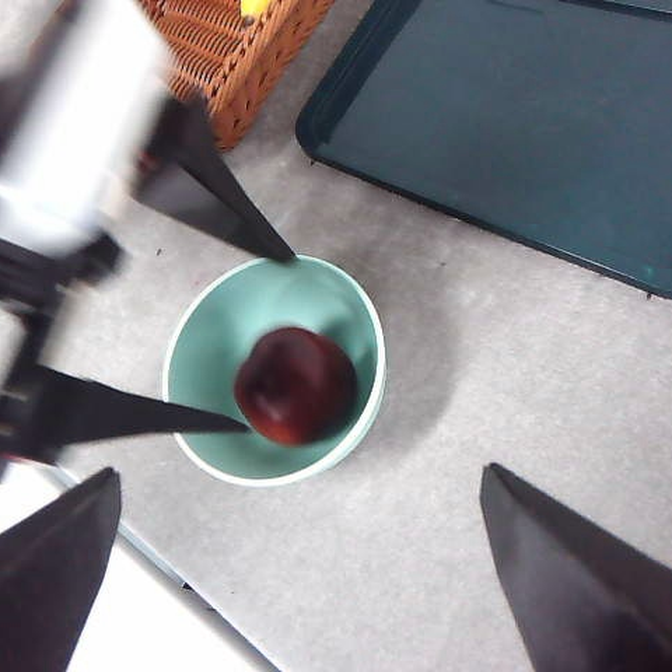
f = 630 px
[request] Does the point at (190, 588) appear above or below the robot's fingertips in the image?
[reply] below
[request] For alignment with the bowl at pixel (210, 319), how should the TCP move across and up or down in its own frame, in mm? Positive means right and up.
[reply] -51, -47
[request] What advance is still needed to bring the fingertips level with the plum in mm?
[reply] 165
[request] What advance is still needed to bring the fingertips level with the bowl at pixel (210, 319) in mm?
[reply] 225
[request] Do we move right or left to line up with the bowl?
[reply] left
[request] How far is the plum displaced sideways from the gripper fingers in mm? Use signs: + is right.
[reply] -3
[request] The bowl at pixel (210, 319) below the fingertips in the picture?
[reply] no
